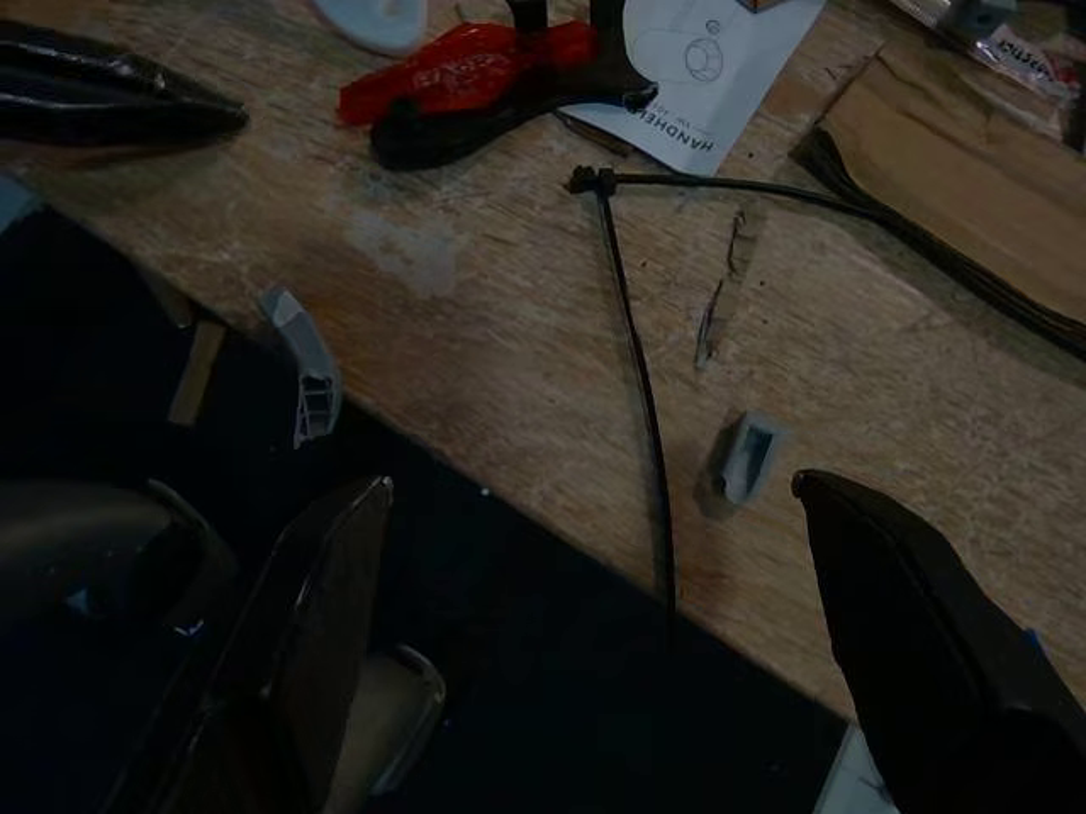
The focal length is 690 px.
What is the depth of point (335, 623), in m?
0.080
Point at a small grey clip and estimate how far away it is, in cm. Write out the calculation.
Pixel: (752, 450)
Edges: (730, 500), (766, 418)
Span in the image = √((766 - 730)² + (500 - 418)²) = 90 px
Real span ≈ 1.9 cm
Depth = focal length × real span / span in the image = 690 × 1.9 / 90 = 14.6 cm
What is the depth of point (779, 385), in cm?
15.6
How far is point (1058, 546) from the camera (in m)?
0.147
